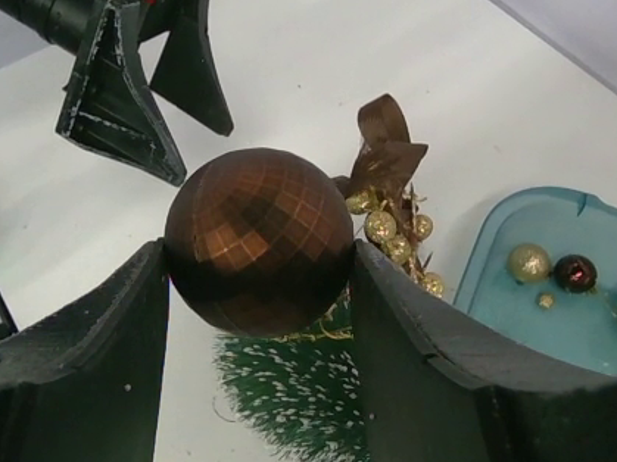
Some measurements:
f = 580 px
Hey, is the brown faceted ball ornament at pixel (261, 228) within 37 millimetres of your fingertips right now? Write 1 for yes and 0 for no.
1

